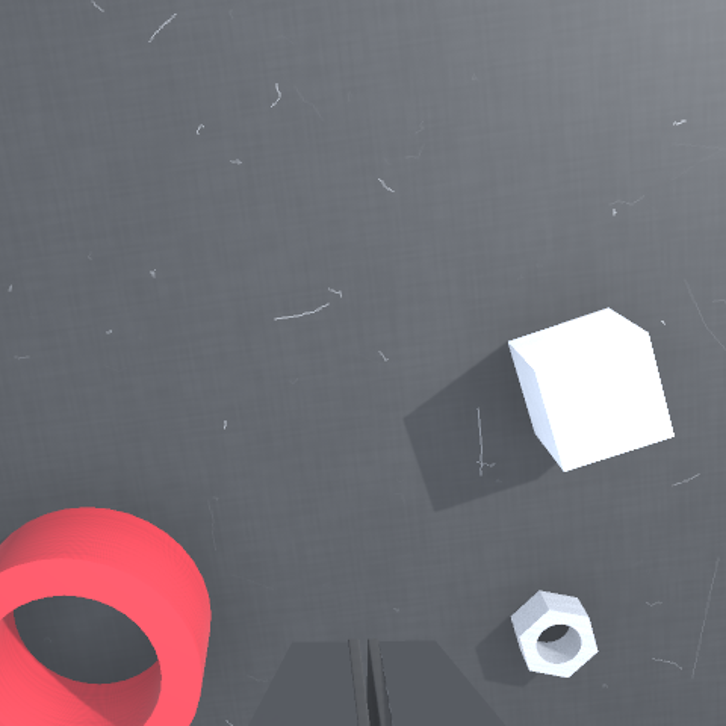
Along the line the hand is pointing, how far ahead of the fingertips does the roll of tape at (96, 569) lie in cm? -> 23.5 centimeters
Is the fingertip distance to the cube shorter than 12 centimeters? Write 1 for yes and 0 for no. -> 0
Robot, how far are your fingertips from the point at (241, 356) in cm? -> 29.0 centimeters
If the gripper were to line up with the roll of tape, would it shift left or right? -> left
Check: the nut lies to the left of the end effector? Write 1 for yes and 0 for no. -> 0
Left or right of the gripper: the point at (279, 521)? -> left
